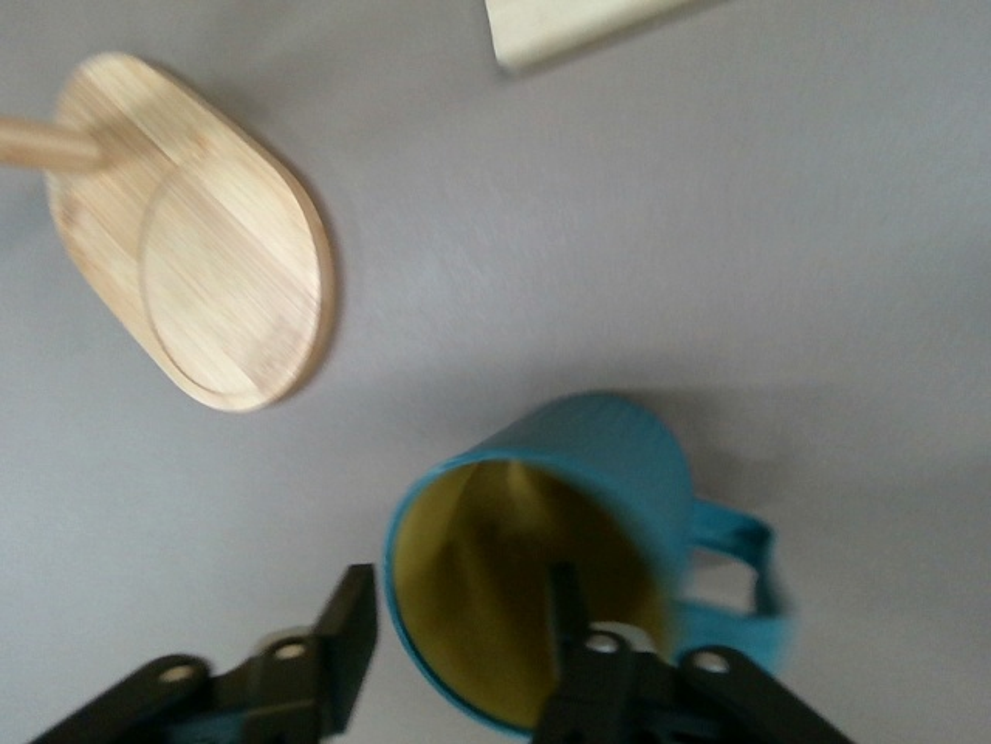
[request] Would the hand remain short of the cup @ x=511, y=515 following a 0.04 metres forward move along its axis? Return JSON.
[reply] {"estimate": true}
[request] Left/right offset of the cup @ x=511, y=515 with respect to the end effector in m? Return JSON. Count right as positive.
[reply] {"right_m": 0.016}
